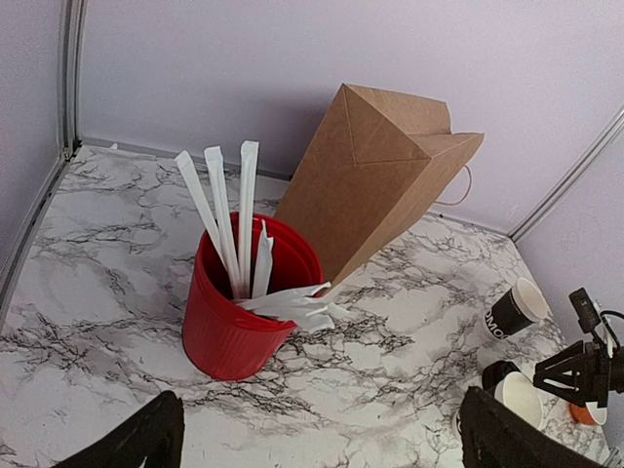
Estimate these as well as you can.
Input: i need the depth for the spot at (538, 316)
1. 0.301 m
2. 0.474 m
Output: 2
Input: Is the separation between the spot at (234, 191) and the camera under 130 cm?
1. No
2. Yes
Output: 2
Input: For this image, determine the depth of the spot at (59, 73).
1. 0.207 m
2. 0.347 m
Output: 2
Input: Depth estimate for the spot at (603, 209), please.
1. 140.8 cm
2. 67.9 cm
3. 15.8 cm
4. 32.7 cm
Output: 2
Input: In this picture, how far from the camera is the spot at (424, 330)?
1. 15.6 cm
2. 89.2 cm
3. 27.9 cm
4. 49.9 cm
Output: 4
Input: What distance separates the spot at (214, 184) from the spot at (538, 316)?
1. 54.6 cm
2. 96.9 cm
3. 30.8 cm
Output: 1
